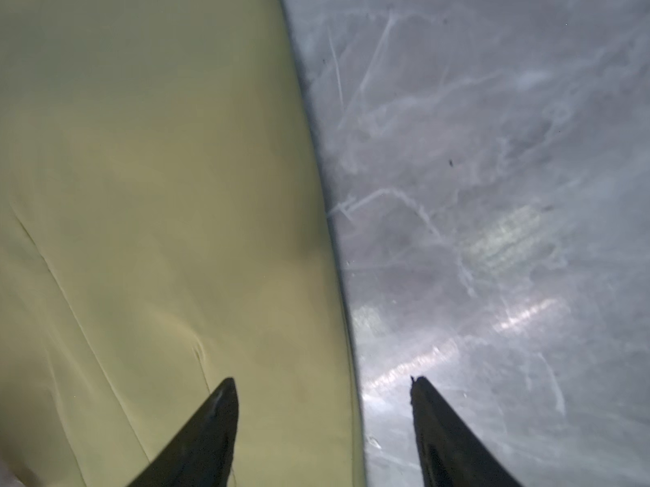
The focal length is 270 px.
* **pixel column 336, row 100 observed depth:** 4.9 inches.
* **pixel column 218, row 164 observed depth:** 5.9 inches.
* **pixel column 195, row 55 observed depth:** 5.6 inches.
* **pixel column 393, row 58 observed depth:** 4.5 inches.
* **pixel column 324, row 192 observed depth:** 5.3 inches.
* **pixel column 555, row 39 observed depth:** 3.9 inches.
* **pixel column 473, row 67 depth from viewpoint:** 4.2 inches.
